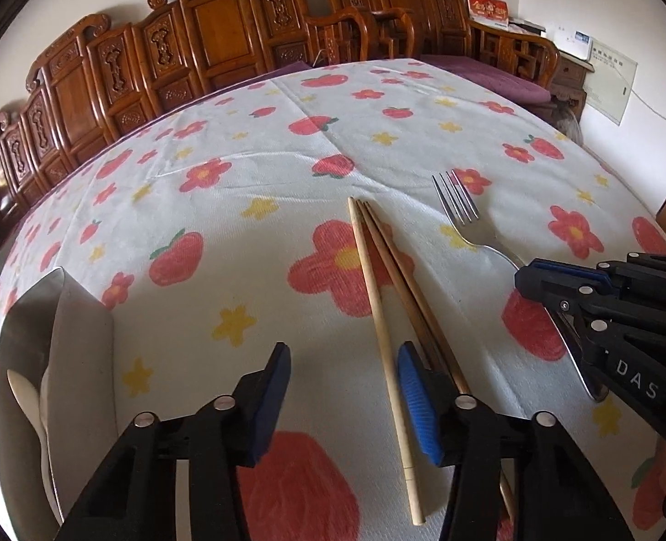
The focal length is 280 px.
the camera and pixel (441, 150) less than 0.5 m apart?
Yes.
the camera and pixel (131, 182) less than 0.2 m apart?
No.
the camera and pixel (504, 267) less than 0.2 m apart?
Yes.
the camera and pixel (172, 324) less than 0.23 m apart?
Yes.
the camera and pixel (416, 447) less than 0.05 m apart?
No.
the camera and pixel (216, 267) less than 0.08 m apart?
No.
